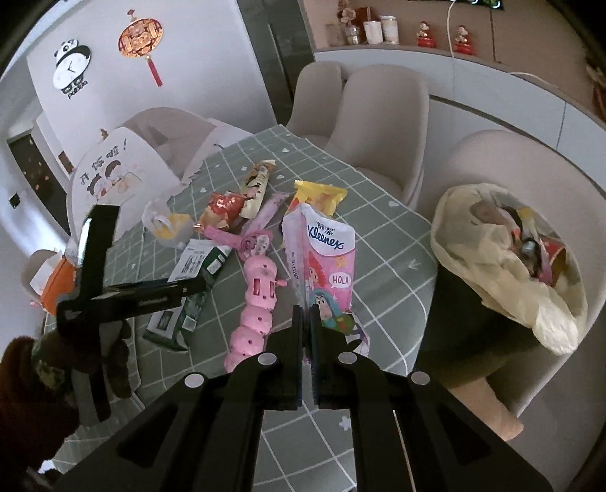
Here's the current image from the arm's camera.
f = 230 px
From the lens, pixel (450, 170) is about 27.8 cm away.
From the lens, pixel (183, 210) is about 43.3 cm away.
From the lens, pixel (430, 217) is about 31.9 cm away.
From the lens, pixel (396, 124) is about 68.4 cm away.
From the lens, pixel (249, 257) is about 26.0 cm away.
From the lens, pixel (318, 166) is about 41.3 cm away.
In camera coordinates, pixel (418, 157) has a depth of 66.1 cm.
